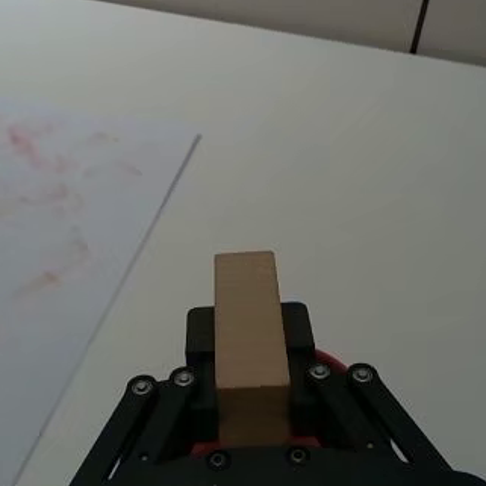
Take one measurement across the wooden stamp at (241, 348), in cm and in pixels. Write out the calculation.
True span ≈ 1.8 cm
Endpoints: (214, 350), (285, 347)
Span in pixels = sqrt((285 - 214)^2 + (350 - 347)^2) = 71 px
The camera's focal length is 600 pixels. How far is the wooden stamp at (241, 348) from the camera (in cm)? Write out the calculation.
Distance from the camera = focal length * true span / span in pixels = 600 * 1.8 / 71 = 15.2 cm
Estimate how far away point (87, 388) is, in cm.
20.2
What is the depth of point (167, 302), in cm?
23.3
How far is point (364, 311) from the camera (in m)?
0.236
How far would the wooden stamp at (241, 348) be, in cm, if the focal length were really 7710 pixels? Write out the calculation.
Distance from the camera = focal length * true span / span in pixels = 7710 * 1.8 / 71 = 195.5 cm
